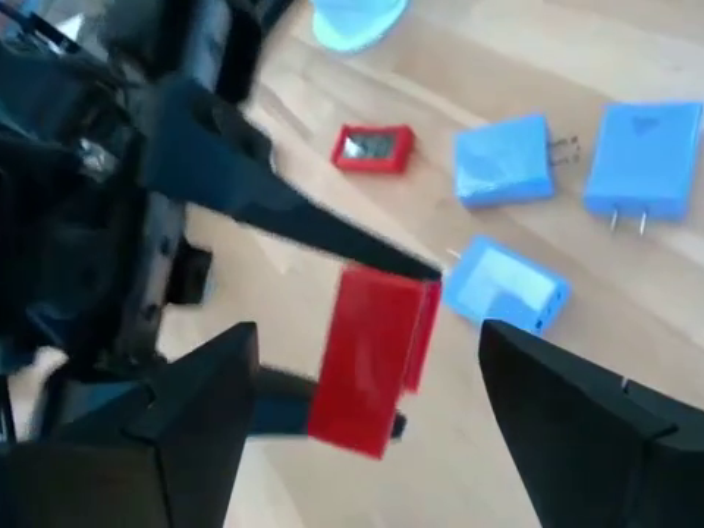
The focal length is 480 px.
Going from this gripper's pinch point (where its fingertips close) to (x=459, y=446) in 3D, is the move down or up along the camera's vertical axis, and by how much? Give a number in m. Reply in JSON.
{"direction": "down", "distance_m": 0.088}

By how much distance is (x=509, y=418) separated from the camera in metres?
0.094

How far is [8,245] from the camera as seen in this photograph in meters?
0.116

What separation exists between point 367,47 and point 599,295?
0.293 meters

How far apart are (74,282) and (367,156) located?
27.5cm

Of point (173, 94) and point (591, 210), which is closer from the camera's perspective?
point (173, 94)

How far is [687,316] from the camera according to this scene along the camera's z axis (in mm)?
243

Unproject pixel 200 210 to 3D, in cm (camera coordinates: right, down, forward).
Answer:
(-15.6, -5.5, 48.2)

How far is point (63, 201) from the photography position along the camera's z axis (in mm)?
121

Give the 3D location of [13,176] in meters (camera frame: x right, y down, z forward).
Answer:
(-0.084, -0.022, 0.114)

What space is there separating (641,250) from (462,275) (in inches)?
3.72

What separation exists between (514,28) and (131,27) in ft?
1.033

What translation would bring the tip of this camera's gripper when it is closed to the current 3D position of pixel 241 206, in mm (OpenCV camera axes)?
(-33, -32, 7)

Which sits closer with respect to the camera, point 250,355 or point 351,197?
point 250,355

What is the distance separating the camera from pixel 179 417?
0.064 m

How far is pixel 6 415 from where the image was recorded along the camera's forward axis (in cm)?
55.9

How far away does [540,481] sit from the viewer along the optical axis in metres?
0.084

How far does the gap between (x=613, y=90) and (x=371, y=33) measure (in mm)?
215

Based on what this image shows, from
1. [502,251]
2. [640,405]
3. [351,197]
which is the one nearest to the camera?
[640,405]

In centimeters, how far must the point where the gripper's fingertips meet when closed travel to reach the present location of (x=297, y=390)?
2.7

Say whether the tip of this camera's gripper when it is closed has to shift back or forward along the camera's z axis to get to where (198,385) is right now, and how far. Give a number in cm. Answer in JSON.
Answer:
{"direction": "back", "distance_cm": 3.7}

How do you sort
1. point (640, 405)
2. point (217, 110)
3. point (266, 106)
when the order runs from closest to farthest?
point (640, 405), point (217, 110), point (266, 106)

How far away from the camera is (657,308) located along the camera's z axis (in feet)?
0.819

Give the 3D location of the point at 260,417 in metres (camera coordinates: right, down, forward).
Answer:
(-0.023, 0.038, 0.116)

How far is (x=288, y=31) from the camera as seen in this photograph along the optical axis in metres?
0.499

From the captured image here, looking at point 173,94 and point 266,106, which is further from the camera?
point 266,106

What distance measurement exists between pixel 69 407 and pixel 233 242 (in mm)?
328
